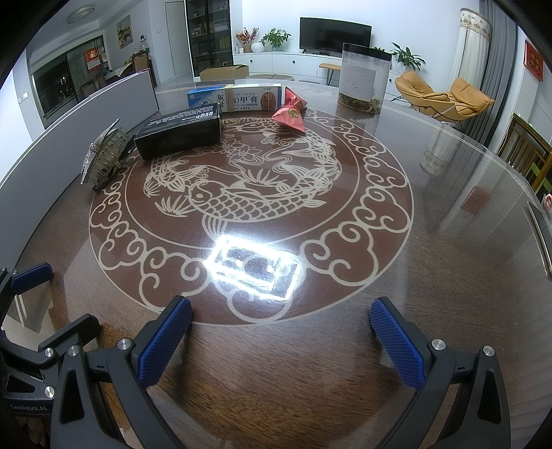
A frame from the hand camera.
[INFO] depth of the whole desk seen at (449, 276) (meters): 0.12
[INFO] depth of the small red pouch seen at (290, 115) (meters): 0.22
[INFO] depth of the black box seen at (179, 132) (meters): 0.20
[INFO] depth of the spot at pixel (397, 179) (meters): 0.18
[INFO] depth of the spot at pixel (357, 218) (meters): 0.15
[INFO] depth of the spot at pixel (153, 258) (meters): 0.13
